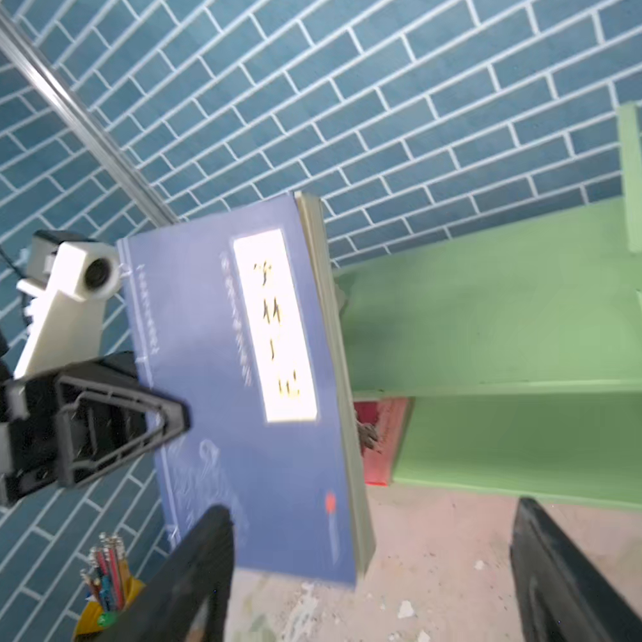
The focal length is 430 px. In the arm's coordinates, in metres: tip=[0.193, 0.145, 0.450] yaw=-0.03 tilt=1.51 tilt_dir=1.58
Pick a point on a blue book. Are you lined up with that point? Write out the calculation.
Blue book: pixel (228, 278)
Going straight down, the gripper lands: below the image
Offset right in the image ≈ -0.068 m
Offset up in the image ≈ 0.131 m
Image right, in the arm's axes = (cos(yaw), sin(yaw)) = (cos(-0.03), sin(-0.03)) = (1.000, -0.030)
Image up, in the arm's axes = (-sin(yaw), cos(yaw)) = (0.030, 1.000)
Move = offset right × image right + offset up × image up = -0.068 × (1.000, -0.030) + 0.131 × (0.030, 1.000) = (-0.064, 0.133) m
Target = tip + move = (0.193, 0.145) + (-0.064, 0.133) = (0.129, 0.278) m
Distance to move = √((-0.064)² + 0.133²) = 0.148 m
Lined up (within 0.02 m)? 0.148 ≥ 0.02, so no
